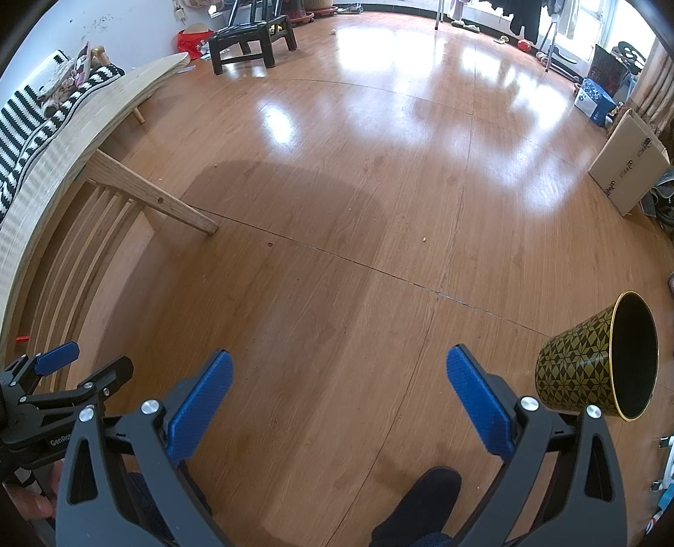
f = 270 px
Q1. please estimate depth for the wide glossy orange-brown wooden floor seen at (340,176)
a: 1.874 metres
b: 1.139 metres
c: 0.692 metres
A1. c

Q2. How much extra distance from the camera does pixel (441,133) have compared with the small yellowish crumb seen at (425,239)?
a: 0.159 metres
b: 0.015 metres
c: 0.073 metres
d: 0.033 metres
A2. a

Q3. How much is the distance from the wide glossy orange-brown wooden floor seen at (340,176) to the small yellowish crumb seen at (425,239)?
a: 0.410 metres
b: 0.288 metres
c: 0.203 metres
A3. b

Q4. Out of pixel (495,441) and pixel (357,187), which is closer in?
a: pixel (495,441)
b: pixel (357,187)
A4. a

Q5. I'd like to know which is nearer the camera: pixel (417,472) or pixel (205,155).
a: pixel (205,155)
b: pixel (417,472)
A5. b

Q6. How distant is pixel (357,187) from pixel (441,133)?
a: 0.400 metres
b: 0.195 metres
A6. a

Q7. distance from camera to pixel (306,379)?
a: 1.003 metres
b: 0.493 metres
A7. b

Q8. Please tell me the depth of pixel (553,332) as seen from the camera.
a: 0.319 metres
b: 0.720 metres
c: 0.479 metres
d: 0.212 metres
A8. c

